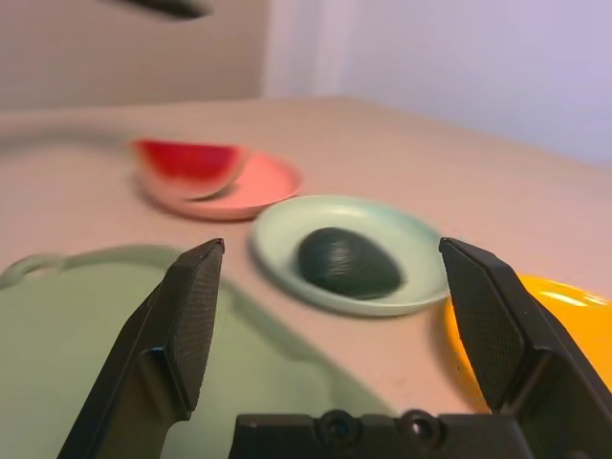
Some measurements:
- depth reading for the spot at (244, 336): 25 centimetres
- depth order the spot at (468, 338) vs the spot at (433, 403) - farther: the spot at (433, 403)
- line length the spot at (244, 336) to the spot at (544, 131): 85 centimetres
- real distance the spot at (262, 374) to the spot at (433, 403): 11 centimetres
- deeper object, the spot at (544, 131) vs the spot at (169, 184): the spot at (544, 131)
- the spot at (427, 26) vs the spot at (262, 374) farther: the spot at (427, 26)
